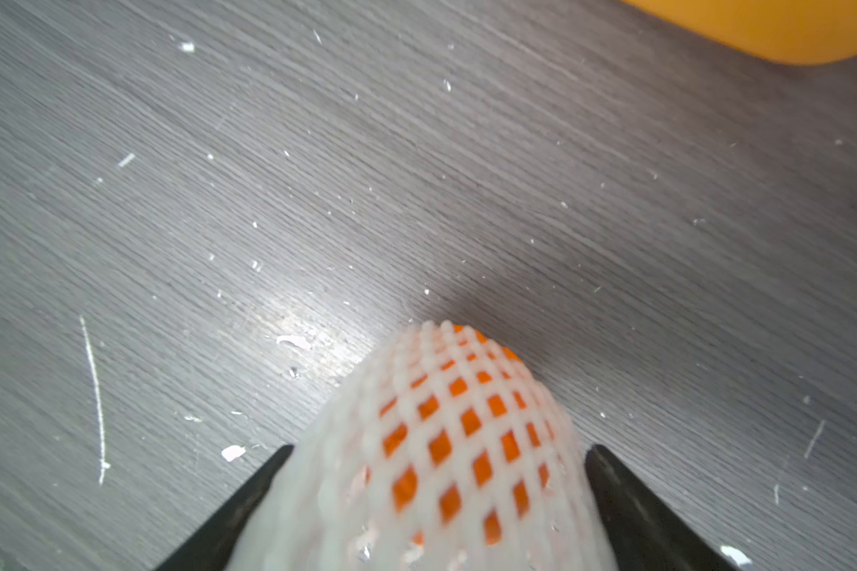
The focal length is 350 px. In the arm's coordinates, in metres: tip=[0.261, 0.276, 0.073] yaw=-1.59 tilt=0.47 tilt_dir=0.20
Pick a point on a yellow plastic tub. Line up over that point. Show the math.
Yellow plastic tub: at (797, 5)
Going straight down, the gripper lands at: (464, 385)
Error right in the picture ~ 0.099 m
Error up in the picture ~ 0.122 m
Picture right, in the arm's axes = (cos(yaw), sin(yaw)) = (cos(-1.59), sin(-1.59)) = (-0.019, -1.000)
Picture up, in the arm's axes = (-sin(yaw), cos(yaw)) = (1.000, -0.019)
Move = error right * picture right + error up * picture up = 0.099 * (-0.019, -1.000) + 0.122 * (1.000, -0.019) = (0.120, -0.101) m
Target = tip + move = (0.261, 0.276) + (0.120, -0.101) = (0.381, 0.175) m
Length of the move = sqrt(0.120**2 + (-0.101)**2) = 0.157 m
Lined up before the move (within 0.02 m)? 0.157 >= 0.02, so no
